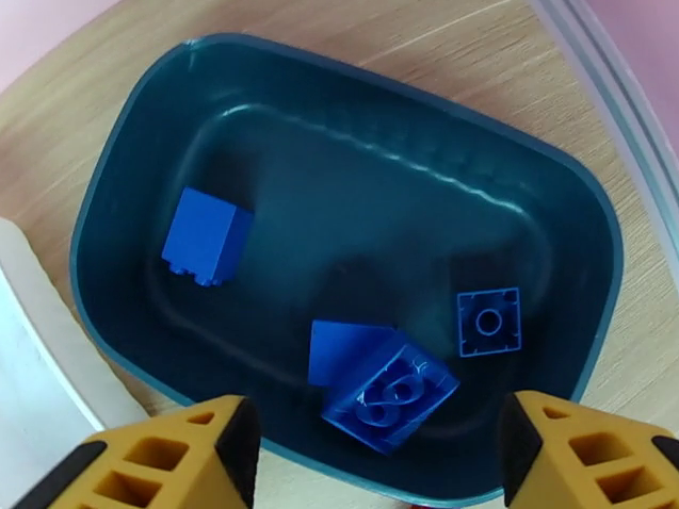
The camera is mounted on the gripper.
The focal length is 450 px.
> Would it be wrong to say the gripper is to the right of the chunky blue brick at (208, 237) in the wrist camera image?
no
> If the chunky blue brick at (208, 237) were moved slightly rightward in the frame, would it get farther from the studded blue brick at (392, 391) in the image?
no
